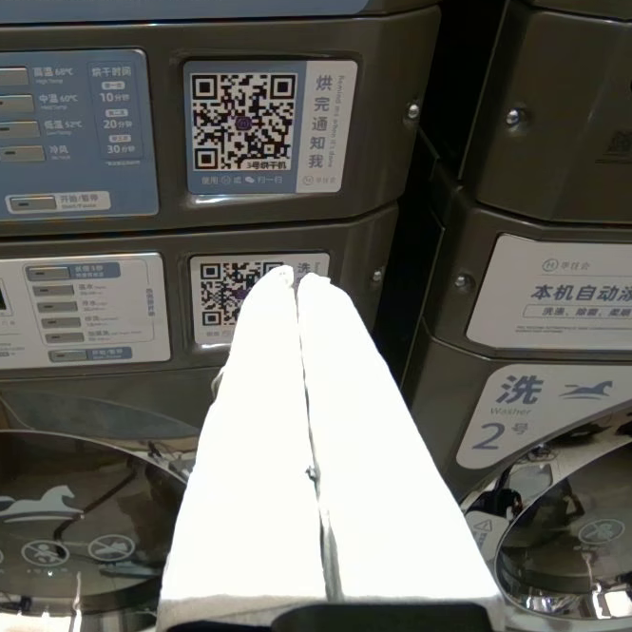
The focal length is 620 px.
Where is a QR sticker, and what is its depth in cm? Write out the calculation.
Position in the image: (243, 103)
Edge pixels: (192, 122), (296, 122)
Apparent span = 296 - 192 = 104 px
True span ≈ 6.3 cm
Depth = focal length × true span / apparent span = 620 × 6.3 / 104 = 37.6 cm
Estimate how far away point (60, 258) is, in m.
0.422
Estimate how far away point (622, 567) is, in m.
0.789
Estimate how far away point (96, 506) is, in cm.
66.7
